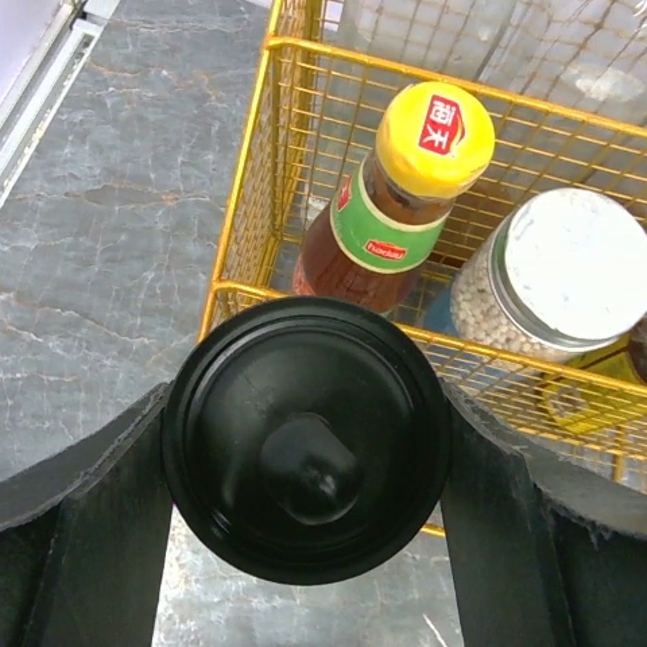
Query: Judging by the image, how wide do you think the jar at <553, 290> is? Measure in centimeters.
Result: 6.6 cm
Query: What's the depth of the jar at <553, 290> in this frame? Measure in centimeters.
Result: 19.9 cm
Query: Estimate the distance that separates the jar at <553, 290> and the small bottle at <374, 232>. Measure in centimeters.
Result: 6.5 cm
